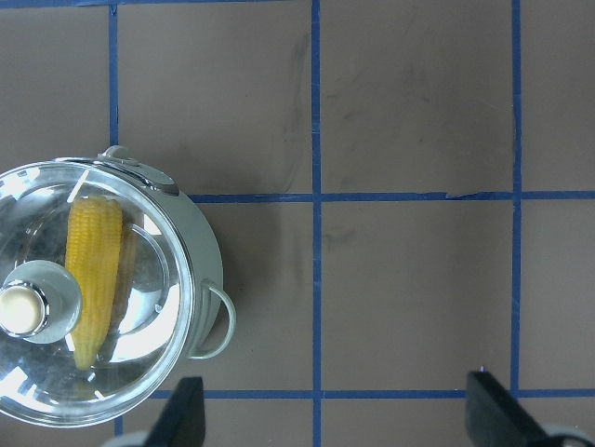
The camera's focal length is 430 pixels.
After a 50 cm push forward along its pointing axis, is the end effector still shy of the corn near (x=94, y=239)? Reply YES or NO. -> NO
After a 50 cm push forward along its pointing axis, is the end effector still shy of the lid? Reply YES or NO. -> NO
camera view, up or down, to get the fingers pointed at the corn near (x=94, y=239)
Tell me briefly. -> Direction: up.
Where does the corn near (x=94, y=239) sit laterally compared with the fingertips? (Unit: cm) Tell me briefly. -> 21.1 cm left.
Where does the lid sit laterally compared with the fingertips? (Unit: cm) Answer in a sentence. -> It's 20.5 cm left.
